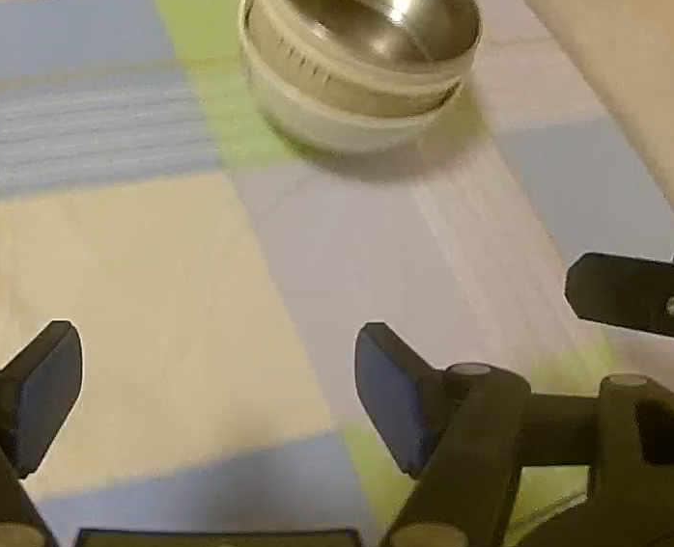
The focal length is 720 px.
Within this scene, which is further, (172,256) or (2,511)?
(172,256)

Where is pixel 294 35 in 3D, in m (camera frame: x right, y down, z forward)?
(-0.017, -0.105, 0.307)

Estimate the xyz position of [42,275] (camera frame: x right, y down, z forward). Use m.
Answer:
(-0.134, 0.003, 0.311)

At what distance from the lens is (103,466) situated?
28.3 centimetres

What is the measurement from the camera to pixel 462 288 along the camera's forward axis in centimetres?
38.2

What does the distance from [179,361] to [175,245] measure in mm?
60

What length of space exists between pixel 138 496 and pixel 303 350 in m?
0.102

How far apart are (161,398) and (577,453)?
0.238m

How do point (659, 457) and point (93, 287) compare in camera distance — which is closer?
point (659, 457)

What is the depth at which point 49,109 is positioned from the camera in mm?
353

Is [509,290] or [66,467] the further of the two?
[509,290]

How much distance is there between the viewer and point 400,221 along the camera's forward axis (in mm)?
389

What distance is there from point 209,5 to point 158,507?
30.1cm

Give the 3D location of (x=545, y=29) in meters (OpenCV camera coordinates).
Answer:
(0.165, -0.180, 0.516)

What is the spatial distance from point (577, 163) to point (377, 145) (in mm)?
174

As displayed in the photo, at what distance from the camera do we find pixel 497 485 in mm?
77

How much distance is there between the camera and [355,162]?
399 millimetres

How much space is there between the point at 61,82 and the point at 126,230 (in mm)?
100

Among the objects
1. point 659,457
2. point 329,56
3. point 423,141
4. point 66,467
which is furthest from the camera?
point 423,141

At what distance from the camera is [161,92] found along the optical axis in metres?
0.380

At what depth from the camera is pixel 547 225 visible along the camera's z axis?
1.385 ft

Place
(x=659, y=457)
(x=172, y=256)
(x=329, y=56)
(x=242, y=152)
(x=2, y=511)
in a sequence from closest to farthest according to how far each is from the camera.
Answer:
(x=2, y=511)
(x=659, y=457)
(x=329, y=56)
(x=172, y=256)
(x=242, y=152)

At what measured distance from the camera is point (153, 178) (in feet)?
1.160
